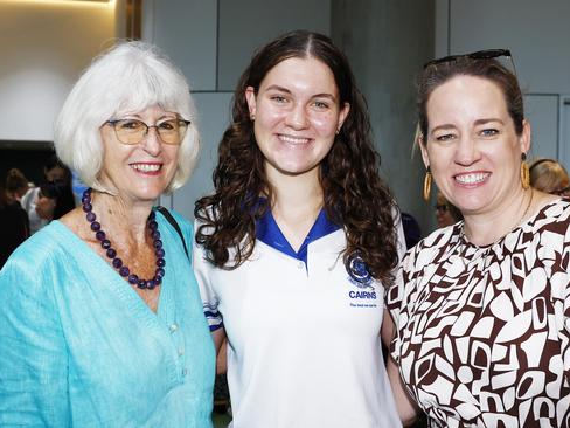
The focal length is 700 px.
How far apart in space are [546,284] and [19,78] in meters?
9.83

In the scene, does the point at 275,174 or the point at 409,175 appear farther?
the point at 409,175

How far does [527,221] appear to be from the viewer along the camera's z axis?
1.71 m

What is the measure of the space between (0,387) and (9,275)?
248mm

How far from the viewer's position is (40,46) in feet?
33.2

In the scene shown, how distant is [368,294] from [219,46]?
498cm

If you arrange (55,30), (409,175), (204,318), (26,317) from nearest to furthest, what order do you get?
(26,317) → (204,318) → (409,175) → (55,30)

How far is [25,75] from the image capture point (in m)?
10.1

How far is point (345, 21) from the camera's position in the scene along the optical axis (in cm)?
606

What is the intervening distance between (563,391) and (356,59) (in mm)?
4750

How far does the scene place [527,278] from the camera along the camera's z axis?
1611mm

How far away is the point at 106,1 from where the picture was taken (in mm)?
10123

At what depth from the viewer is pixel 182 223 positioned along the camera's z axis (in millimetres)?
2213

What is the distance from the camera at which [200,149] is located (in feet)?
6.70

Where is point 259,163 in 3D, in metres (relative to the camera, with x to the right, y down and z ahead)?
(-0.08, -0.17, 2.32)

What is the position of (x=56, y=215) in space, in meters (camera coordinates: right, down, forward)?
(-1.96, 0.02, 6.09)

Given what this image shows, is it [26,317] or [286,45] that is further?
[286,45]

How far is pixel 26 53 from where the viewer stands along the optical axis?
33.1ft

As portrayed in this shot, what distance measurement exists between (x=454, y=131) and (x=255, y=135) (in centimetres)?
71

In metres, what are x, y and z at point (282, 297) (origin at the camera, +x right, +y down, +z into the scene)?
(-0.01, 0.24, 2.00)

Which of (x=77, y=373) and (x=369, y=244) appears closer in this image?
(x=77, y=373)

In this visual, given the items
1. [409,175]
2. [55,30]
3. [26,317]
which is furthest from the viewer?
[55,30]

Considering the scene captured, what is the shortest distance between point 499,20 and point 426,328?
211 inches
